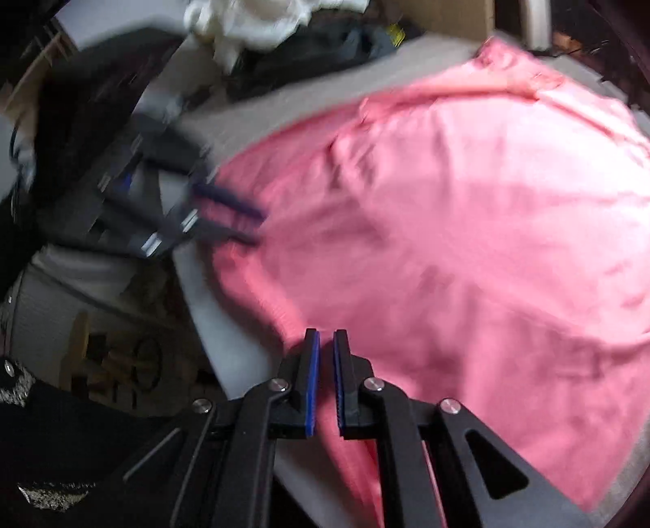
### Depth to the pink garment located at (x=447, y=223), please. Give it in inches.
roughly 5.4 inches

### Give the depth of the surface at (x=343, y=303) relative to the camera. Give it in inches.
roughly 5.4 inches

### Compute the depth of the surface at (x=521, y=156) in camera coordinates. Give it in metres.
roughly 0.143 metres

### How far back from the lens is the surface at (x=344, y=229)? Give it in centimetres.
roughly 15.7 centimetres

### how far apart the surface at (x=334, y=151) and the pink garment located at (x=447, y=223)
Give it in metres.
roughly 0.113 metres

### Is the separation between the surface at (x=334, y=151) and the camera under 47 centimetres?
yes

